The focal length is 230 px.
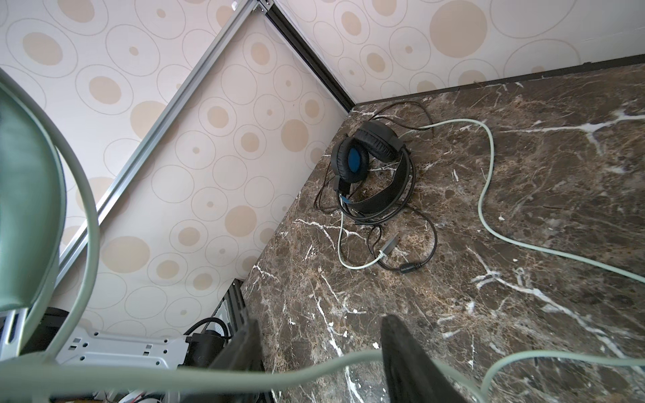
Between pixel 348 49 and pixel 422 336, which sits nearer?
pixel 422 336

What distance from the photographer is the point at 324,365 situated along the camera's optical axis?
1.214 ft

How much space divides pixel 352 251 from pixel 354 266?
33mm

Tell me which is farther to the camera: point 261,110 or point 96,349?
point 261,110

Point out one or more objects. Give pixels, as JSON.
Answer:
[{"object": "cord", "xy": [331, 363]}]

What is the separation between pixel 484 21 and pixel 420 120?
18.5cm

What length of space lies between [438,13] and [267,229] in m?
0.720

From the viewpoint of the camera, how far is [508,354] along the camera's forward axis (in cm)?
24.5

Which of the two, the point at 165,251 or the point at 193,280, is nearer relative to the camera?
the point at 165,251

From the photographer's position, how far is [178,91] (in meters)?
0.590

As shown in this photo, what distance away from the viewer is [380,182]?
52.0 cm

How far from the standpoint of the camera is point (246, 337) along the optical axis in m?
0.079

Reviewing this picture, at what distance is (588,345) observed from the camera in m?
0.212

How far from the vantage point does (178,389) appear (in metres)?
0.062

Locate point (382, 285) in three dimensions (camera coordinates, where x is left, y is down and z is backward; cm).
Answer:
(-10.3, 13.9, -39.0)

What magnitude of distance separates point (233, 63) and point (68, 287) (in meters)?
0.727

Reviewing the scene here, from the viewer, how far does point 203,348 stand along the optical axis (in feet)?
1.518

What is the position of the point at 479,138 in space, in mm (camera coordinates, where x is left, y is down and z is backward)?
(-275, -100, -395)
